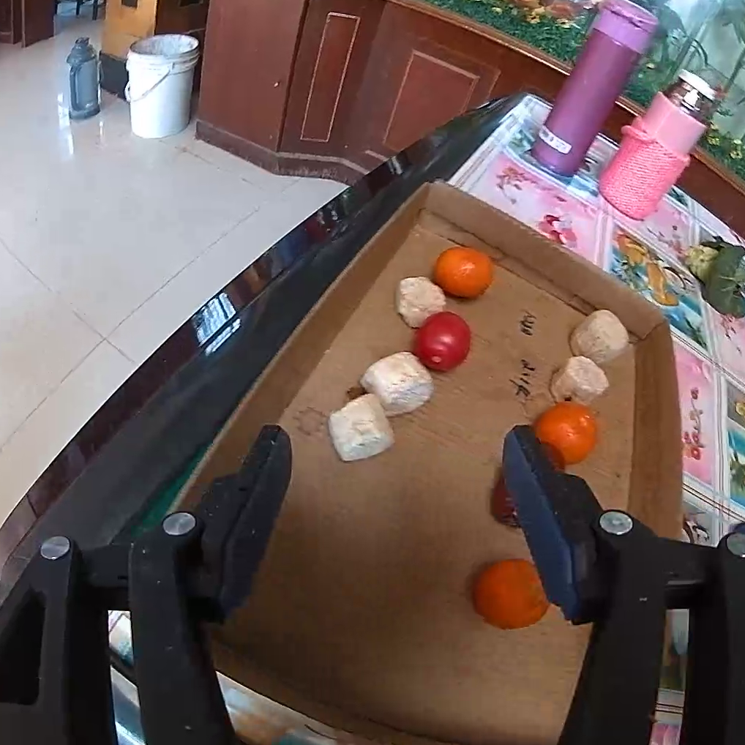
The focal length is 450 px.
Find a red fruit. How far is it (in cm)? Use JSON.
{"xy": [443, 339], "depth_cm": 22.6}
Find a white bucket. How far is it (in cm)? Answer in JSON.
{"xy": [162, 62], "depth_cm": 130.3}
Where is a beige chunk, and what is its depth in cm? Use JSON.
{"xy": [601, 336], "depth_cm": 26.2}
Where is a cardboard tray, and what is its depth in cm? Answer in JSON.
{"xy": [361, 630], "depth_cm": 14.6}
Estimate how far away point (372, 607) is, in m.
0.154
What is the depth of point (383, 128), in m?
1.471
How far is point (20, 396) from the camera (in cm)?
77.9
